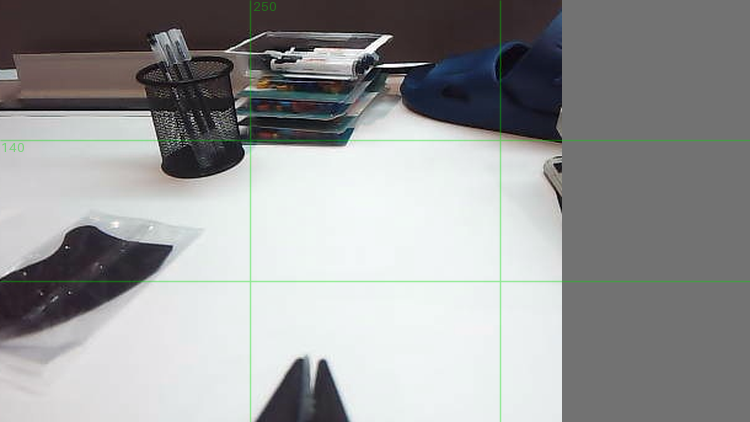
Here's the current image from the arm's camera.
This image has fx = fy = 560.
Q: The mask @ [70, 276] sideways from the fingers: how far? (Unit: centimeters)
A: 21.0 to the left
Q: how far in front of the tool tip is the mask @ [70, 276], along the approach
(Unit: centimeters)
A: 23.8
